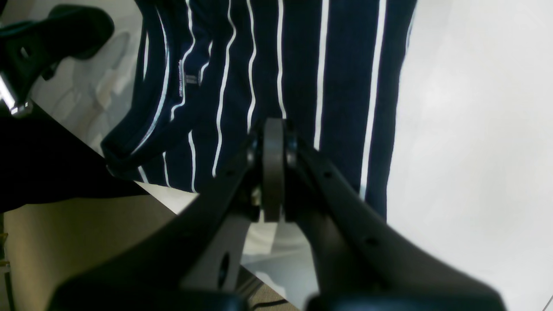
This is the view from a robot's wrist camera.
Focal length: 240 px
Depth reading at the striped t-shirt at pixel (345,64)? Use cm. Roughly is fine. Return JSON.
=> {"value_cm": 17}
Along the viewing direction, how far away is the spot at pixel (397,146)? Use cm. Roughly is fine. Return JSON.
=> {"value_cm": 17}
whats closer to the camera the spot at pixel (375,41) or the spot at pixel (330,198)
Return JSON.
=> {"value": "spot at pixel (330,198)"}
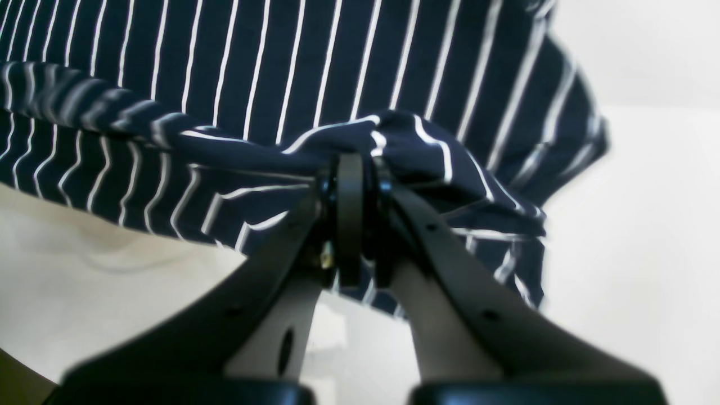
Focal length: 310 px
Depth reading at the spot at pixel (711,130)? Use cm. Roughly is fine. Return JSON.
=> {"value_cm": 21}
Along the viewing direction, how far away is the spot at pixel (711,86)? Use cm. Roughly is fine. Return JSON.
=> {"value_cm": 21}
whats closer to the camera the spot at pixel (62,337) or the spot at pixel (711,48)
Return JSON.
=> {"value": "spot at pixel (711,48)"}
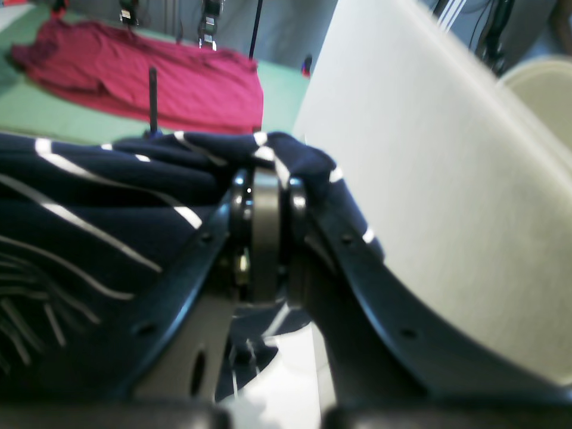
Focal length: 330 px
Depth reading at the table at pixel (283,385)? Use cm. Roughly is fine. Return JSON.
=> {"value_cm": 51}
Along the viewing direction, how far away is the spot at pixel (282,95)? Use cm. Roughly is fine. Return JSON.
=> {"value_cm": 107}
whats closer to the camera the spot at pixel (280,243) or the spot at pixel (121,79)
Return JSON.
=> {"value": "spot at pixel (280,243)"}
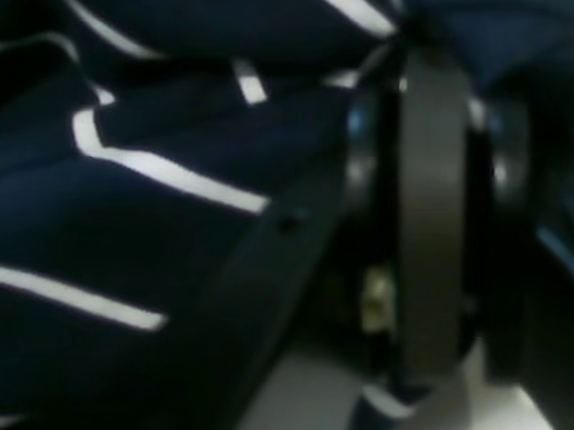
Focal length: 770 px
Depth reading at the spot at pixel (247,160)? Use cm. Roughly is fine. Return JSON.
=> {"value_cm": 13}
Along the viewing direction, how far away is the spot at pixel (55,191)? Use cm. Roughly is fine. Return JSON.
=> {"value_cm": 14}
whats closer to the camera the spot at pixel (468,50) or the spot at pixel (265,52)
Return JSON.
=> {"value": "spot at pixel (468,50)"}
